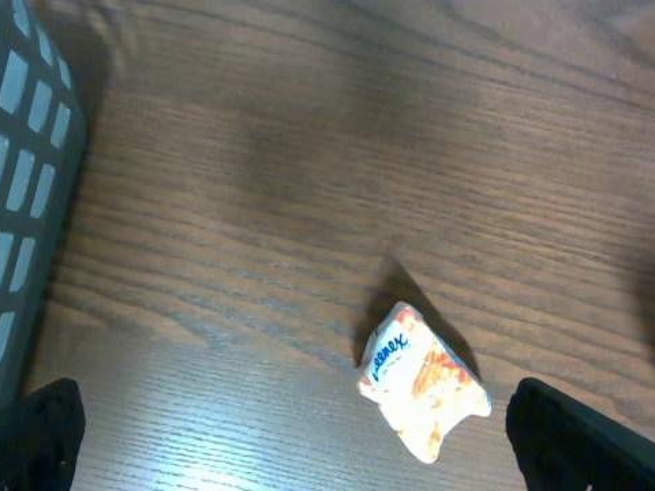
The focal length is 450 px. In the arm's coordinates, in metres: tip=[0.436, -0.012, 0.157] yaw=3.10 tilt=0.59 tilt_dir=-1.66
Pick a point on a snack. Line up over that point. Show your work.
Snack: at (425, 389)
Spot straight below the gripper: (282, 342)
Error right in the picture ≈ 0.070 m
Error up in the picture ≈ -0.018 m
Picture right, in the arm's axes = (cos(yaw), sin(yaw)) = (cos(3.10), sin(3.10)) = (-0.999, 0.042)
Picture up, in the arm's axes = (-sin(yaw), cos(yaw)) = (-0.042, -0.999)
Move = error right * picture right + error up * picture up = 0.070 * (-0.999, 0.042) + (-0.018) * (-0.042, -0.999) = (-0.069, 0.021) m
Target = tip + move = (0.436, -0.012) + (-0.069, 0.021) = (0.367, 0.009) m
Distance to move = sqrt((-0.069)^2 + 0.021^2) = 0.072 m
Lined up before the move (within 0.02 m)? 0.072 >= 0.02, so no
